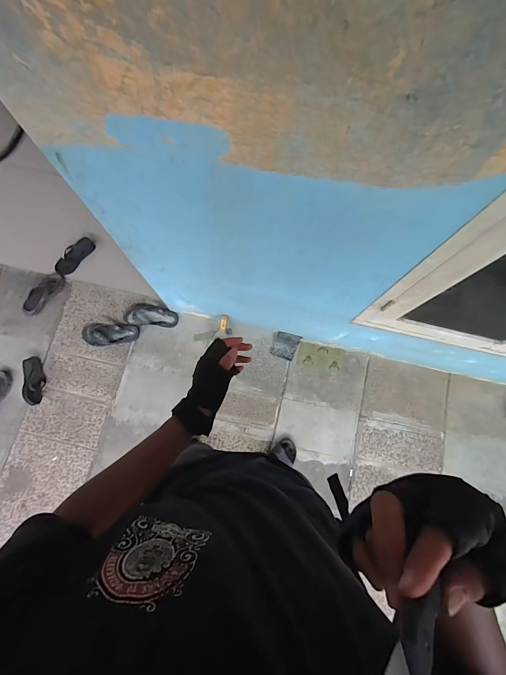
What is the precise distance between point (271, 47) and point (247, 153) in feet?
0.537

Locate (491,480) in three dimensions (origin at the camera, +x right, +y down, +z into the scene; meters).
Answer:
(1.166, 0.698, 1.522)

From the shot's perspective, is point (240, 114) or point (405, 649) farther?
point (240, 114)

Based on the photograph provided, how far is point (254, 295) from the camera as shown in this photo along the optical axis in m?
1.179

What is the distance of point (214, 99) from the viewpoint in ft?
1.442

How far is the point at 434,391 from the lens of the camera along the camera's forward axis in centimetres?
160.9

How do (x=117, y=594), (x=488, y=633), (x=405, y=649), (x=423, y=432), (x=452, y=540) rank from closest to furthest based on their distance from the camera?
(x=405, y=649) → (x=452, y=540) → (x=117, y=594) → (x=488, y=633) → (x=423, y=432)

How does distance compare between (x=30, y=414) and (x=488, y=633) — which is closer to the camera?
(x=488, y=633)

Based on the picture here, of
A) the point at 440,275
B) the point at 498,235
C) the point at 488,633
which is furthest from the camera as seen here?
the point at 440,275

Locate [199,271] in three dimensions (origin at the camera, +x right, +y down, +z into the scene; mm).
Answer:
(-185, -231, 1083)

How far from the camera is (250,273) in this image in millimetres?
1020

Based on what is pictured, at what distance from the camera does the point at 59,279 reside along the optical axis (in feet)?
5.572

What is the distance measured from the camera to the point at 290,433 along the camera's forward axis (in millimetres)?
1552

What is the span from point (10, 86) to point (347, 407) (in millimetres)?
1585

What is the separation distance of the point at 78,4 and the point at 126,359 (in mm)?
1440

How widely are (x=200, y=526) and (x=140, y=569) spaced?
72mm

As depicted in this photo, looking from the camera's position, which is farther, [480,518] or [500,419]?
[500,419]

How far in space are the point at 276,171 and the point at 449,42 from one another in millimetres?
277

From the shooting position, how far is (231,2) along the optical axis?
0.330 m

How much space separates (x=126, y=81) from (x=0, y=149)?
86.36 inches

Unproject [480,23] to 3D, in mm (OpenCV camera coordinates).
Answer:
(222, -305, 303)

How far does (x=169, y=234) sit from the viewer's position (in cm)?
86.3

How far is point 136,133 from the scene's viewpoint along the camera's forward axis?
53.3cm
